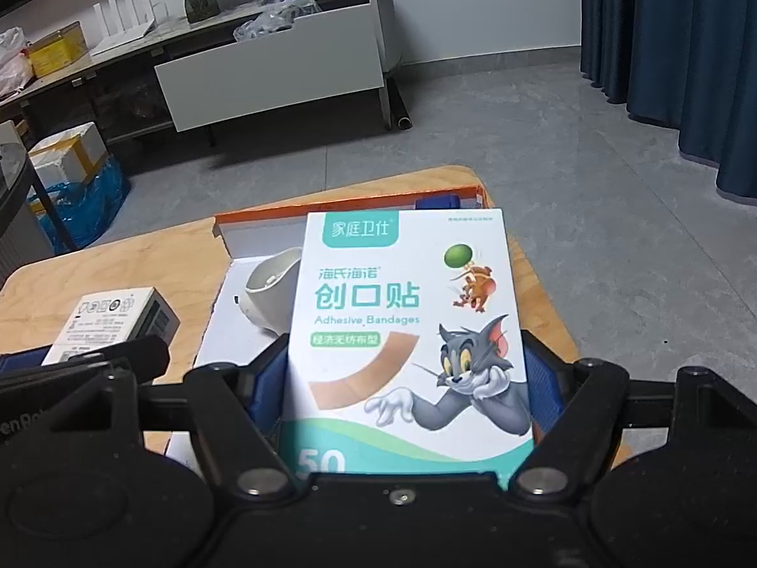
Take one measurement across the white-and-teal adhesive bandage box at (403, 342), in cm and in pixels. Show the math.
True size ~ 6.1 cm
Edge pixels: (289, 340), (523, 345)
Size in pixels = sqrt((523 - 289)**2 + (345 - 340)**2) = 234 px
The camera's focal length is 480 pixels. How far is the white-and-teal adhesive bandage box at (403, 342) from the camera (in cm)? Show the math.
Distance = focal length * true size / size in pixels = 480 * 6.1 / 234 = 12.5 cm
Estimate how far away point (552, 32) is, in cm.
161.6
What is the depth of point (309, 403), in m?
0.111
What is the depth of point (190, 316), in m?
0.362
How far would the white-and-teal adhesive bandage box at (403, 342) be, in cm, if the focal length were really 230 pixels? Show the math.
Distance = focal length * true size / size in pixels = 230 * 6.1 / 234 = 6.0 cm
